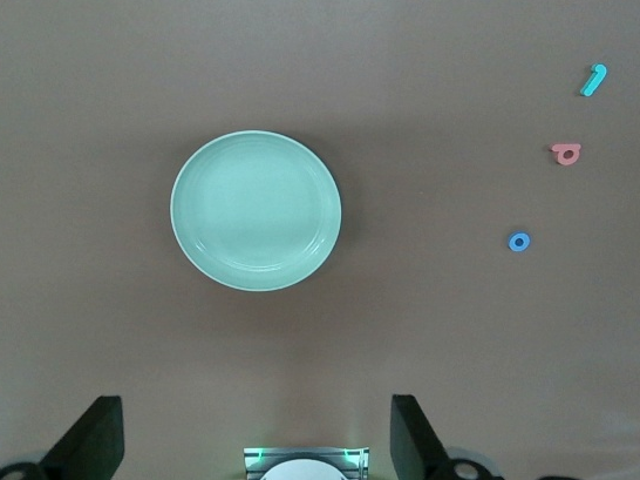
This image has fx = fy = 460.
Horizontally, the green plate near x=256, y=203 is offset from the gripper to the left.
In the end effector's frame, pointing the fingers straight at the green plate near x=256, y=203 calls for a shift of 28 millimetres to the left and 63 millimetres up.
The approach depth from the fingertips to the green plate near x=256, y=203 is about 388 millimetres.
